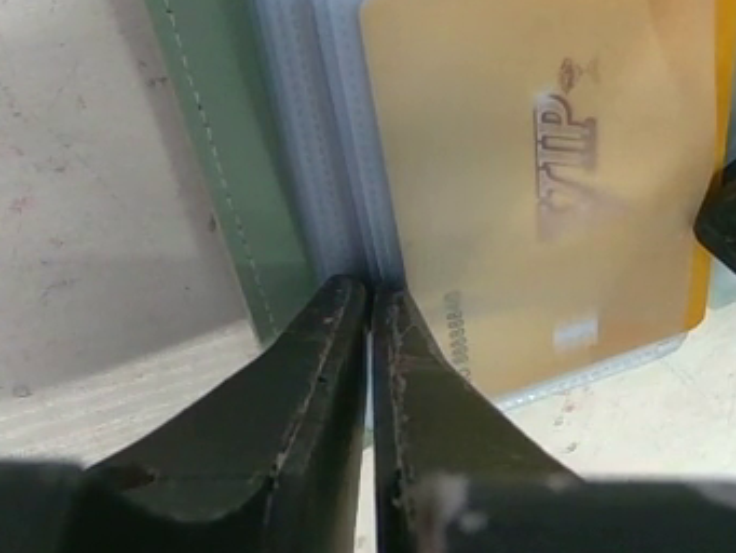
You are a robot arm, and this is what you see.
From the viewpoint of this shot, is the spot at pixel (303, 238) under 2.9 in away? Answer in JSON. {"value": false}
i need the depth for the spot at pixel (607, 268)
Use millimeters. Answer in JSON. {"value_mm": 158}
